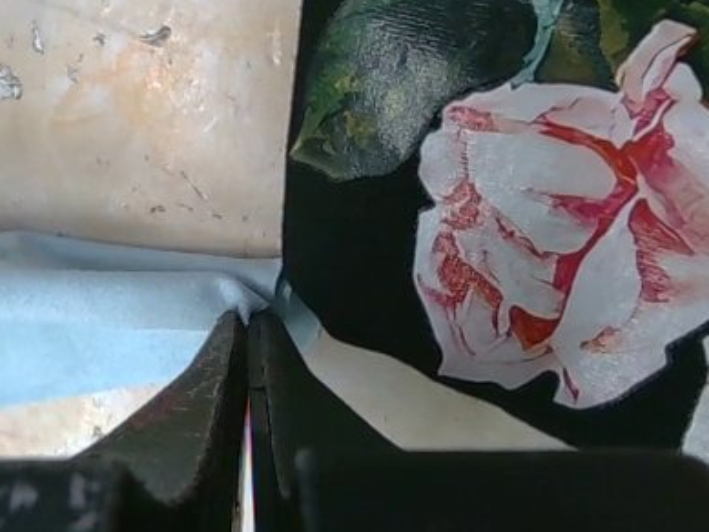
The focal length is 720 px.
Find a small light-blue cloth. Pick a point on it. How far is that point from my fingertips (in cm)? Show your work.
Where the fingertips would meet: at (253, 325), depth ≈ 14.9 cm
Small light-blue cloth: at (19, 317), depth ≈ 17.0 cm
Forward = object depth - fingertip depth = 17.0 - 14.9 = 2.1 cm
Right of the fingertips ≈ -5.7 cm
Down from the fingertips ≈ 0.1 cm
Distance = √(forward² + right² + down²) = √(2.1² + (-5.7)² + 0.1²) = 6.1 cm
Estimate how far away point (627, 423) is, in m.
0.109
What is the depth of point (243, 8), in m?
0.141
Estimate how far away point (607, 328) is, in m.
0.107
